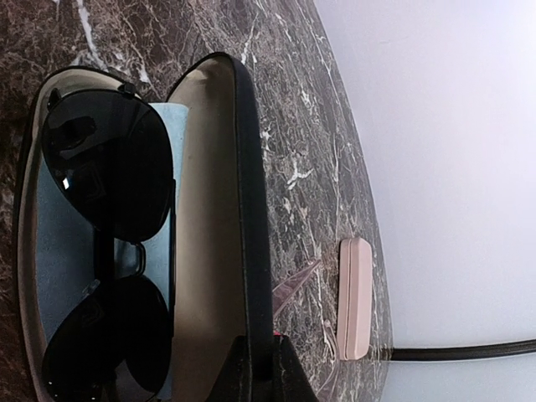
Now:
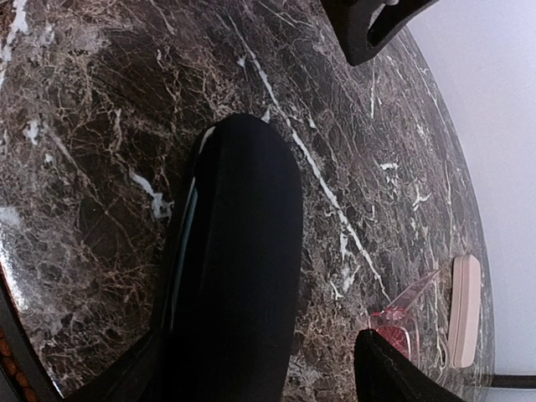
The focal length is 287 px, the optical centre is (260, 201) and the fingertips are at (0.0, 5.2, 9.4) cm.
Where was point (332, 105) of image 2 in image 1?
[181, 55]
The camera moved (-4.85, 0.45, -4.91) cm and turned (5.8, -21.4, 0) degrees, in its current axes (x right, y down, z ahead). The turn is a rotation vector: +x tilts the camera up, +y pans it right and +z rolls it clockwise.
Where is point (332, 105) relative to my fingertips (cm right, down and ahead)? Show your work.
Same point in image 1: (181, 55)
Lens distortion: too large to triangulate
Depth ≈ 23.9 cm
Right of the camera ≈ 6.4 cm
Down from the camera ≈ -8.5 cm
From the fingertips = (right, down, depth) − fingertips = (6.4, -8.5, 23.9) − (0.0, 5.2, 9.4) = (6.4, -13.7, 14.5) cm
Between the fingers? no
